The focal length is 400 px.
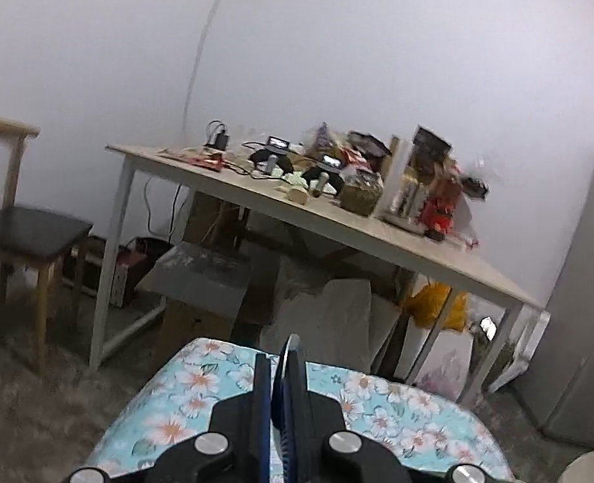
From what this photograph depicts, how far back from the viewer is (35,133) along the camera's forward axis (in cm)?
111.4

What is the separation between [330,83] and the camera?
6.851 feet

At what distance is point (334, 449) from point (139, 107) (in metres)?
2.010

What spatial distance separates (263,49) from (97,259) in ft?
4.864

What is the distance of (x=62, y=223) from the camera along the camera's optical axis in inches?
44.23

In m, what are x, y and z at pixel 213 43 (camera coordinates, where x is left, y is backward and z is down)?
(0.479, -2.140, -1.202)

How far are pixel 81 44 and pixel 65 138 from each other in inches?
15.01

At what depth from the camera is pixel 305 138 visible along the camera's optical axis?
6.133 ft

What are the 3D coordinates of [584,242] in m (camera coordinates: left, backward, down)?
(-1.692, -1.872, -0.032)

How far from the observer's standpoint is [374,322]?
5.028 feet

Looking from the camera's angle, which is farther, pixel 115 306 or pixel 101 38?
pixel 115 306

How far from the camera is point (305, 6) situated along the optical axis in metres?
2.030

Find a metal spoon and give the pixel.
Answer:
(292, 347)

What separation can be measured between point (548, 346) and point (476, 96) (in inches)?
58.17

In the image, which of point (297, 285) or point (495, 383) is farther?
point (495, 383)

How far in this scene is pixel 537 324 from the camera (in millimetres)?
1930

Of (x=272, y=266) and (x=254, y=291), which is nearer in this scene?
(x=254, y=291)

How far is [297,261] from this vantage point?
1.689 metres
